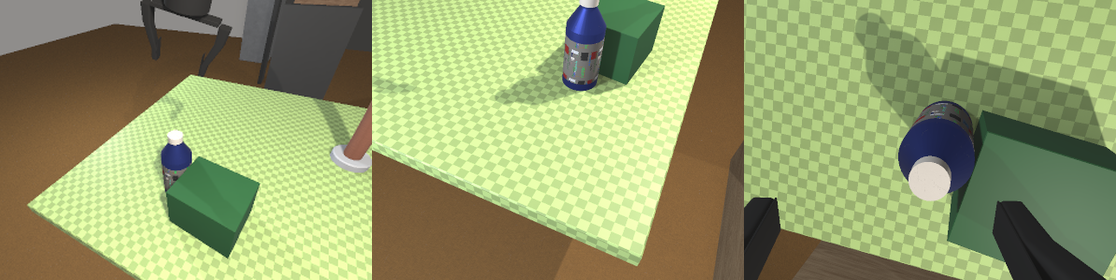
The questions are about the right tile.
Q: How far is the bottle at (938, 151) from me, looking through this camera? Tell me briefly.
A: Depth: 25.7 cm.
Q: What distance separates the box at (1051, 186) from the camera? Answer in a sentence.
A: The camera is 29.8 cm from the box at (1051, 186).
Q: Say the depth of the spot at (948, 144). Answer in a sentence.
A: I'd estimate 26.4 cm.
